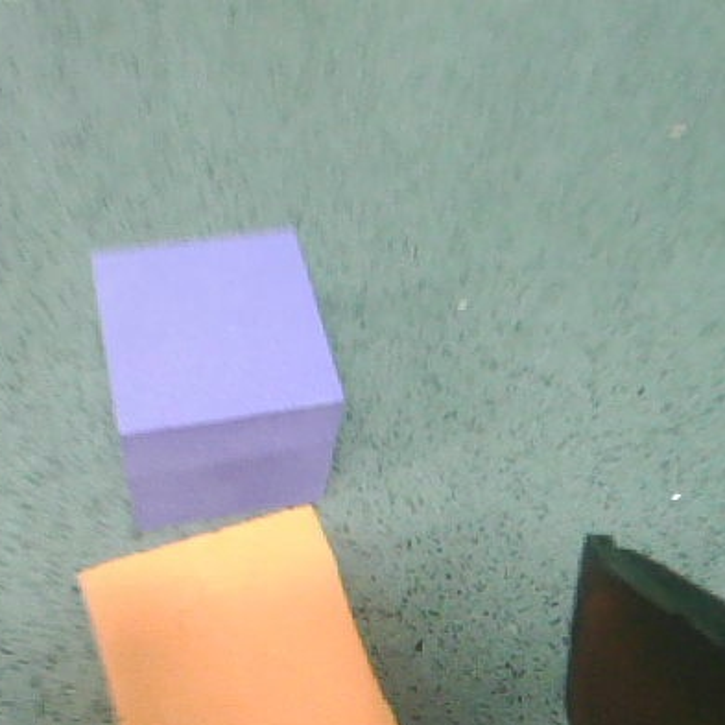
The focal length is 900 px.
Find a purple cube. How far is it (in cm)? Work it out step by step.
Pixel: (227, 395)
Opposite edges: (113, 392), (331, 357)
Apparent span = sqrt((331 - 113)^2 + (392 - 357)^2) = 221 px
Real span: about 5.9 cm
Depth = focal length * real span / apparent span = 900 * 5.9 / 221 = 24.0 cm
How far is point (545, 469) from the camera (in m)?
0.30
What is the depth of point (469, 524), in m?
0.29
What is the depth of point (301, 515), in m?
0.22
